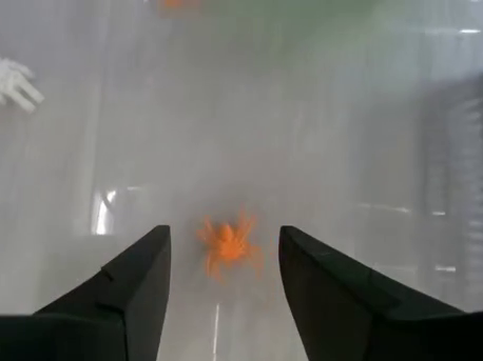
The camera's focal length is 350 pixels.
To widen the gap between the blurred orange spider at (227, 244) and the white skeleton at (0, 78) by moving only the white skeleton at (0, 78), should it be shoved left or right in the image? -> Left.
Is it false or true that the white skeleton at (0, 78) lies on the side of the blurred orange spider at (227, 244) opposite the right? -> True.
Sweeping your gaze down the frame from its upper edge, which would you notice first, the white skeleton at (0, 78) or the blurred orange spider at (227, 244)? -> The white skeleton.
